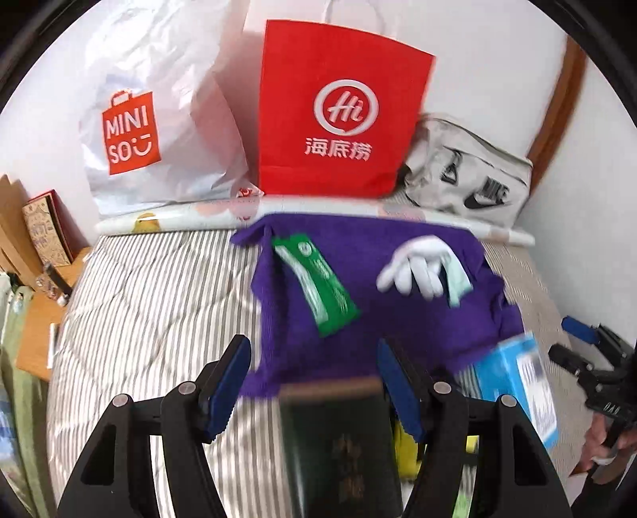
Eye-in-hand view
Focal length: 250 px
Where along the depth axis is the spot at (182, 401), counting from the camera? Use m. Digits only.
0.063
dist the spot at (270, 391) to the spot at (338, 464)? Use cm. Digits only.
7.6
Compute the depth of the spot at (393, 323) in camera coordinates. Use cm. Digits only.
26.2
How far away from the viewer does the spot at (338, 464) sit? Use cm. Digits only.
12.6
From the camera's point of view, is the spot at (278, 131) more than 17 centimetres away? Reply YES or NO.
YES
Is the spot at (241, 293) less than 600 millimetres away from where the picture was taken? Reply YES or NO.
YES
